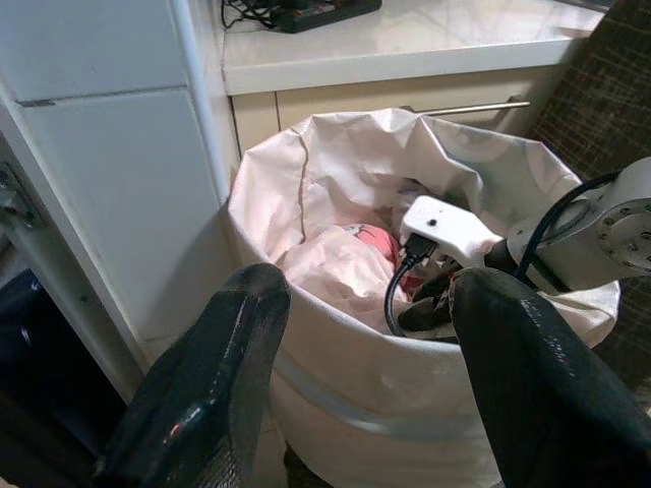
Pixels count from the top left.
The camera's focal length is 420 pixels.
- I want to know how far the pink garment located at (370, 241) is from the camera. A rough figure will do. Reply in plain English.
- The pink garment located at (370, 241) lies at roughly 21 in from the camera.
- distance camera the metal handle located at (468, 109)
A rough figure will do. Reply in plain English.
- The distance between the lens and the metal handle located at (468, 109) is 24 in.
- Which is the more distant of the spot at (174, 103) and the spot at (256, 188)? Reply in plain English.
- Comparing the spot at (256, 188) and the spot at (174, 103), the more distant object is the spot at (256, 188).
- Of the two, the spot at (220, 346) and the spot at (433, 51), which one is farther back? Reply in plain English.
- Depth comparison of the spot at (220, 346) and the spot at (433, 51): the farther is the spot at (433, 51).
